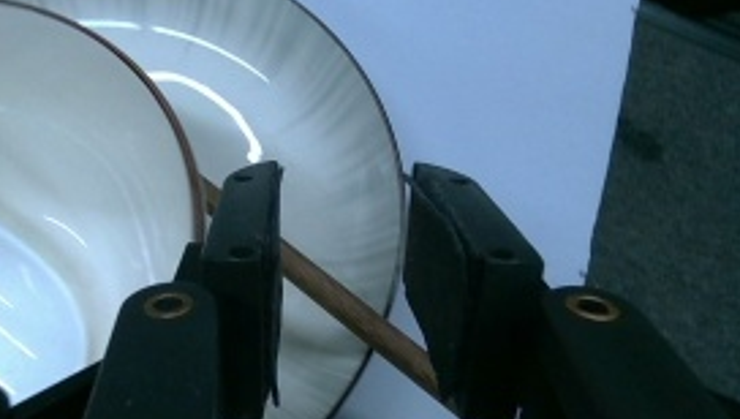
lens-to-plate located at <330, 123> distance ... 18.3 cm
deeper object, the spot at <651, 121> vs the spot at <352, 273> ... The spot at <651, 121>
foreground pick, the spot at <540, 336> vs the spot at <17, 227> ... The spot at <540, 336>
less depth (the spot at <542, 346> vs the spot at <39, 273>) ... The spot at <542, 346>
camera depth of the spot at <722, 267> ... 100.7 cm
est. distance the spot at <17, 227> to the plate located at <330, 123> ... 9.5 cm
